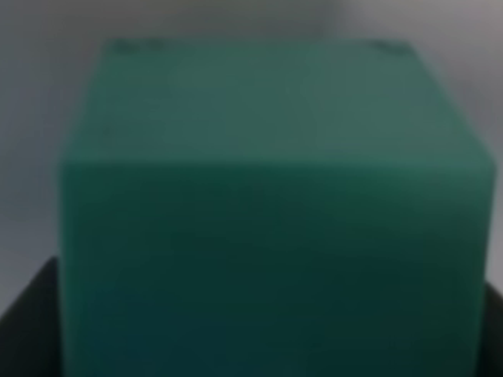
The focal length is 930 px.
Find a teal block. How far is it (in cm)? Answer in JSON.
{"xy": [279, 202], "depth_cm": 8.4}
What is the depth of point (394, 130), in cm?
9.3
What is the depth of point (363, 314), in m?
0.086
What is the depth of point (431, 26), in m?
0.144
